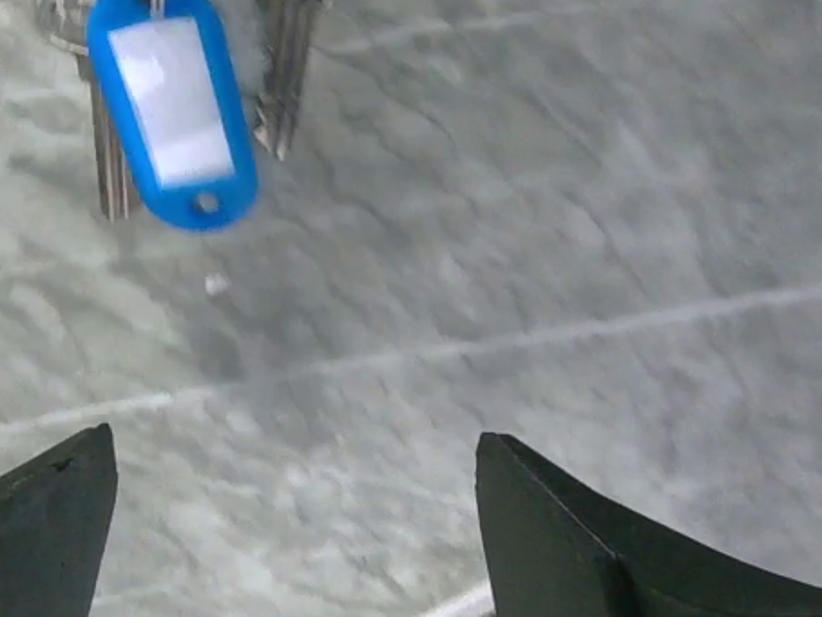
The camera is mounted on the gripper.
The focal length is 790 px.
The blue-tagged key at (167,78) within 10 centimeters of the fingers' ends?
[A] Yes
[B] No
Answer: [A]
